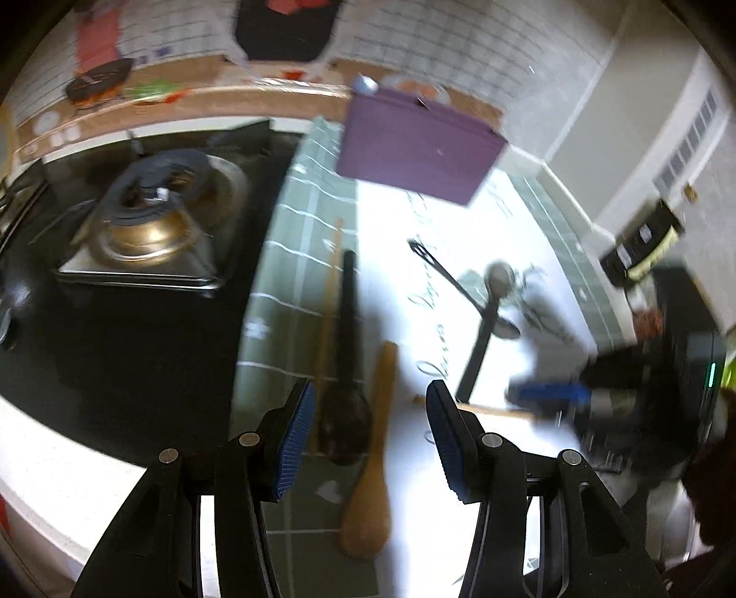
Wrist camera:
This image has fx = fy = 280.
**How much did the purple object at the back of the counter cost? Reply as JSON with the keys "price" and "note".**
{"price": null, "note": "The photo can't show what it cost."}

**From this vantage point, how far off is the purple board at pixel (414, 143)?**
26.5 cm

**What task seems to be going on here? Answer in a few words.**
Handling or sorting kitchen utensils

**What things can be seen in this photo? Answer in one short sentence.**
There is a gas stove, several spoons and thin sticks, a green and white mat, a purple board-like object, a dark bottle, and black gripper parts.

